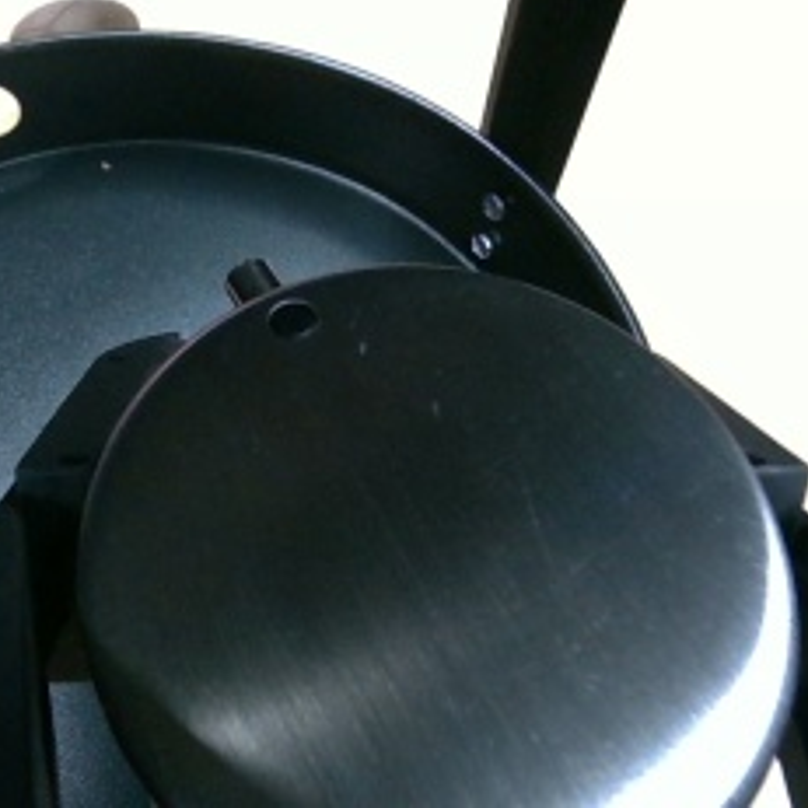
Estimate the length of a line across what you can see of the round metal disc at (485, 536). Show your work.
Physical span ≈ 6.4 cm
Endpoints: (82, 536), (781, 536)
Span in the image = 781 − 82 = 699 px
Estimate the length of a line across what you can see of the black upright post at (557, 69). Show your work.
Physical span ≈ 2.3 cm
Endpoints: (497, 49), (596, 82)
Span in the image = √((596 − 497)² + (82 − 49)²) = 104 px
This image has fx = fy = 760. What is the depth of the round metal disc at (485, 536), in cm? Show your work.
Depth = focal length × physical span / span in the image = 760 × 6.4 / 699 = 7.0 cm
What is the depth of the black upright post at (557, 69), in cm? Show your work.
Depth = focal length × physical span / span in the image = 760 × 2.3 / 104 = 16.8 cm
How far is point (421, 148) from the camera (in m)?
0.209
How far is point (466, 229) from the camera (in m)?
0.213
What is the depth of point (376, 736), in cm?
5.9
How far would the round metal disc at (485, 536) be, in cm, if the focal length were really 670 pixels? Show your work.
Depth = focal length × physical span / span in the image = 670 × 6.4 / 699 = 6.1 cm
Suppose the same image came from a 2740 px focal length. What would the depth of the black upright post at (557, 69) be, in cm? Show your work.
Depth = focal length × physical span / span in the image = 2740 × 2.3 / 104 = 60.6 cm
